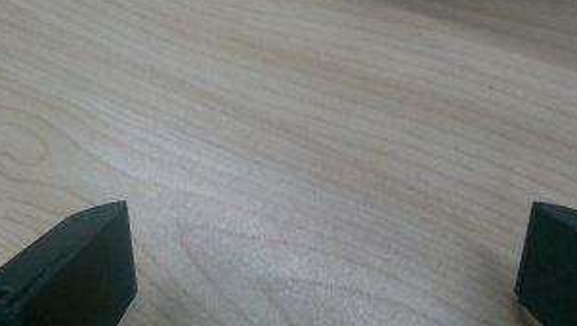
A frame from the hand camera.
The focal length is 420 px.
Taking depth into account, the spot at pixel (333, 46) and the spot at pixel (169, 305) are 9 cm apart.
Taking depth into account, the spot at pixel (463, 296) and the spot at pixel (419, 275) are 1 cm apart.
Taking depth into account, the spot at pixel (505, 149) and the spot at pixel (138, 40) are 11 cm apart.
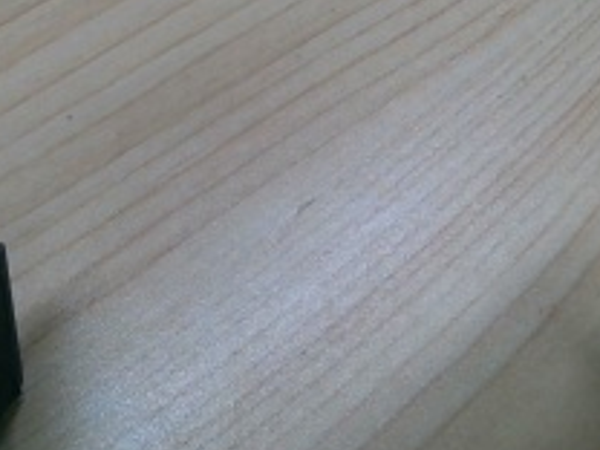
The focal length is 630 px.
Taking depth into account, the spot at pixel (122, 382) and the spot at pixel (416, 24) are 9 cm apart.
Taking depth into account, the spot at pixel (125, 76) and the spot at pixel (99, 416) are 6 cm apart.
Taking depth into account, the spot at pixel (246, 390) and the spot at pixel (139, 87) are 6 cm apart.
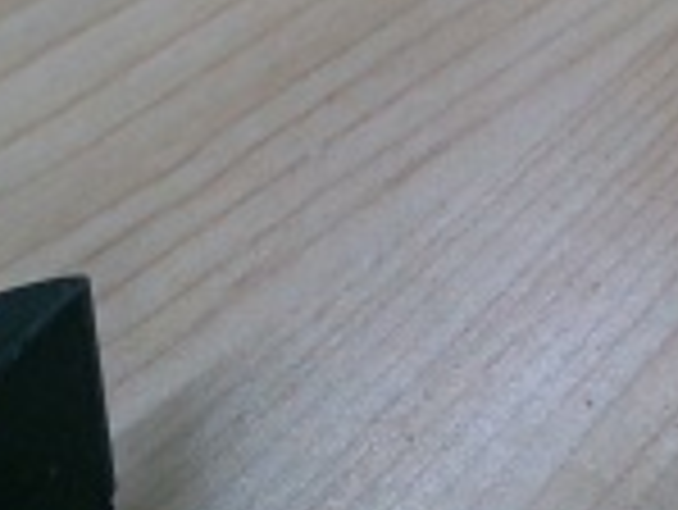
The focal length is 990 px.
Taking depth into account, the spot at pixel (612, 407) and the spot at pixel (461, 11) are 5 cm apart.
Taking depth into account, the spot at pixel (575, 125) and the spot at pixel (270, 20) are 4 cm apart.
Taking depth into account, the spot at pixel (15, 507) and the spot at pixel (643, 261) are 7 cm apart.
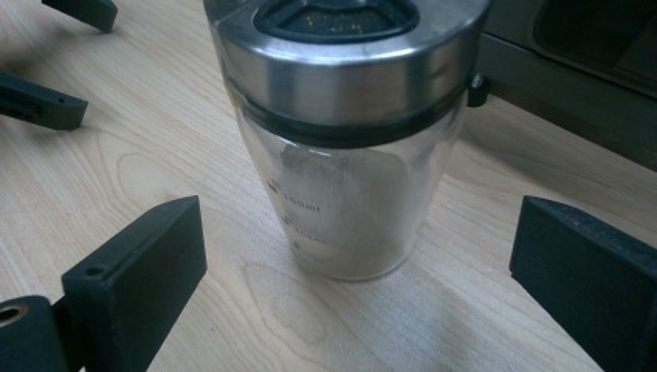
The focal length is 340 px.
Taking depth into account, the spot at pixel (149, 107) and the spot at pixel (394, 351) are 18 cm apart.
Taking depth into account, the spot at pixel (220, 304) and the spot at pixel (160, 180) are 7 cm apart.
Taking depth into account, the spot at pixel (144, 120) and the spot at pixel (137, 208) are 6 cm apart.
